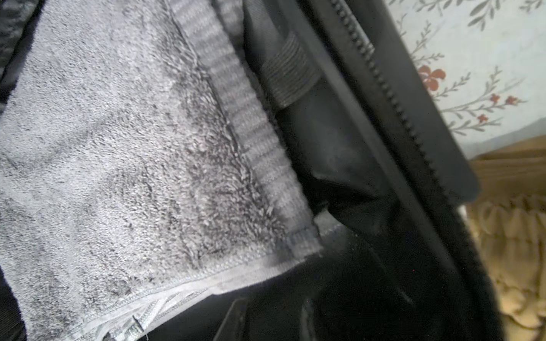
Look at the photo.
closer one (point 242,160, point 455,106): point 242,160
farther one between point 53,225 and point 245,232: point 53,225
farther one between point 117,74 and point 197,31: point 117,74
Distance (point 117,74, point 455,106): 7.5 inches
